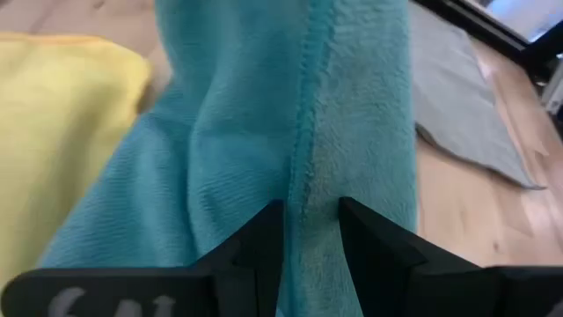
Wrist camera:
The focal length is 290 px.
Question: Does the hand's line of travel pass the turquoise towel near (x=278, y=121) at a distance of 0.015 m or less?
Answer: no

Question: What distance along the pointing axis separates the jaws from the yellow towel near (x=75, y=78)? Round it.
Answer: ~0.07 m

Question: Teleop check — nudging the hand 0.03 m forward, would it still be short of the turquoise towel near (x=278, y=121)?
Answer: no

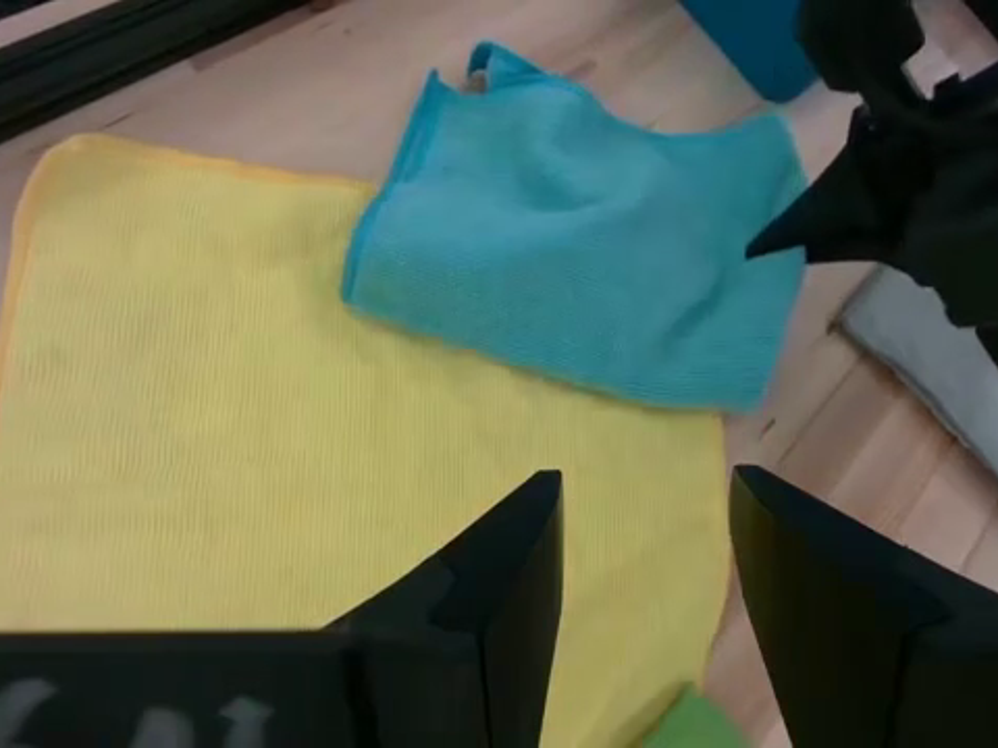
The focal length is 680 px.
Question: Does the hand's line of travel pass the turquoise towel near (x=560, y=225) at a distance of 0.042 m or less?
Answer: yes

Question: What distance along the pointing axis separates the jaws from the turquoise towel near (x=560, y=225)? Round it.
Answer: ~0.20 m

Question: Teleop check — nudging the hand 0.2 m forward, would it still be short of the yellow towel near (x=240, y=447)?
Answer: no

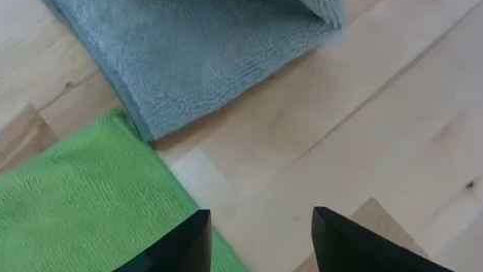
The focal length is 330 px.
Question: What distance along the pointing axis separates the jaws from the green towel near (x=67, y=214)? Round it.
Answer: ~0.06 m

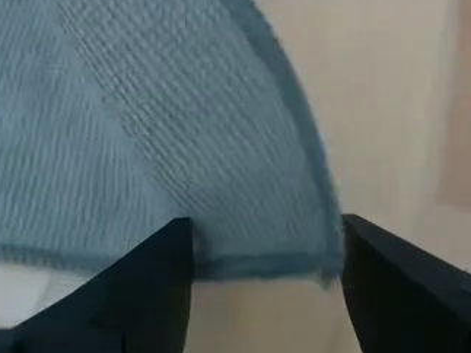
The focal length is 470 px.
Question: What distance along the pointing axis separates the jaws from the towel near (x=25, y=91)? Round it.
Answer: ~0.03 m

